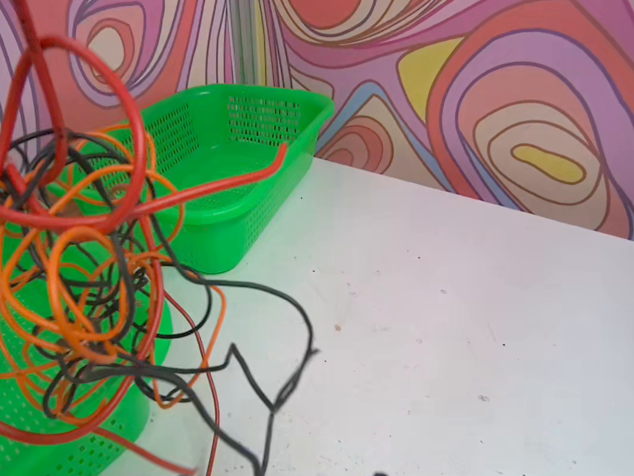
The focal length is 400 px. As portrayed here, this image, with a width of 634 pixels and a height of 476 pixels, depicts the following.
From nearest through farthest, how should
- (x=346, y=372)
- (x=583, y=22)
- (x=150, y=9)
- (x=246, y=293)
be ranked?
(x=346, y=372) → (x=246, y=293) → (x=583, y=22) → (x=150, y=9)

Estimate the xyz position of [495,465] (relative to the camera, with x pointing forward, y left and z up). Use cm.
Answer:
(29.1, -12.8, -15.6)

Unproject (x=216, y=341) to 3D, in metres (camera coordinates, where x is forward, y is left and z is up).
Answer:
(0.370, 0.098, -0.095)

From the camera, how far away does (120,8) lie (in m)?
0.549

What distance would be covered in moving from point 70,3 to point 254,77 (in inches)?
13.31

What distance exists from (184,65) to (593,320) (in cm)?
65.0

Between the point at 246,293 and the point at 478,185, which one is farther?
the point at 478,185

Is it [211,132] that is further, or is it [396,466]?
[211,132]

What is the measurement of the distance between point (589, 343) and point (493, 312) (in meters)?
0.083

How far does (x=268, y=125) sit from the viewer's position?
0.693m

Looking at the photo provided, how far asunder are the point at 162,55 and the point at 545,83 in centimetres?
54.2

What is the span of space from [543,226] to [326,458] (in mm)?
414

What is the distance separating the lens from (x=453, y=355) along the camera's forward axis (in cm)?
37.0

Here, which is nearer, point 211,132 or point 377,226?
point 377,226

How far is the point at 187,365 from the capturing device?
346 millimetres

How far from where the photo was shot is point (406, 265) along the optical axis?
473 millimetres

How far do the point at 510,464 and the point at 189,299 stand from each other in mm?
317

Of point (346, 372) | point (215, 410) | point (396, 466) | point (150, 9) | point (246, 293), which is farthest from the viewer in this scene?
point (150, 9)

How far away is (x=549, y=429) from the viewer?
0.316m

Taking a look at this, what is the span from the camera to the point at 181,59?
25.92 inches

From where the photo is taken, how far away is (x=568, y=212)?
612 millimetres

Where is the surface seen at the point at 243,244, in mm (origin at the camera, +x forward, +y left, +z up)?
(443, 84, -8)

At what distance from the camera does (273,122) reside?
687mm
